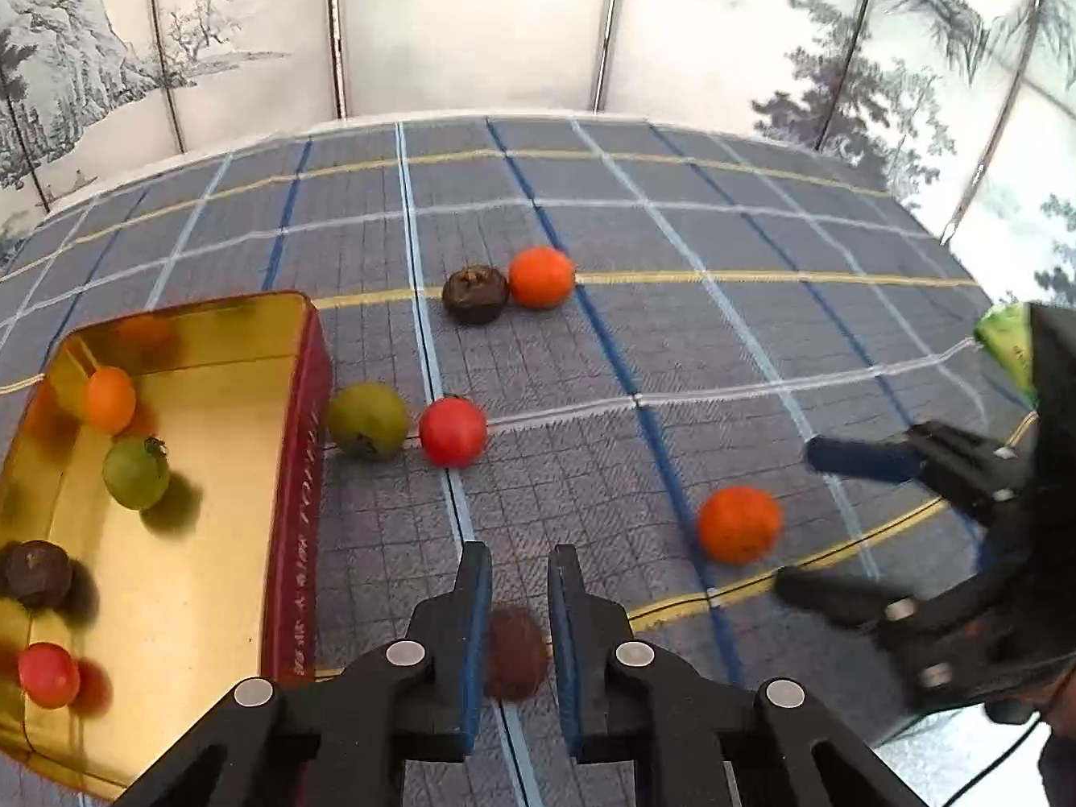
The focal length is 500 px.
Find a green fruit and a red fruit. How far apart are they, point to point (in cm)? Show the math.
Green fruit: at (367, 418), depth ≈ 20.9 cm
Red fruit: at (453, 432), depth ≈ 21.3 cm
Gap in the image plane ≈ 3.8 cm
Depth gap = 21.3 - 20.9 = 0.4 cm
Straight-line distance = sqrt(gap in the image plane^2 + depth gap^2) = sqrt(3.8^2 + 0.4^2) = 3.8 cm
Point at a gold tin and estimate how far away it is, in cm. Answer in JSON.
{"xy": [289, 494], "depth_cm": 16.9}
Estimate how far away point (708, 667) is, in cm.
18.0
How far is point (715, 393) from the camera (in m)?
0.269
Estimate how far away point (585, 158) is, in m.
0.451
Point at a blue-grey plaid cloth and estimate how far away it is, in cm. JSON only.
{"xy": [675, 383], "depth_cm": 27.2}
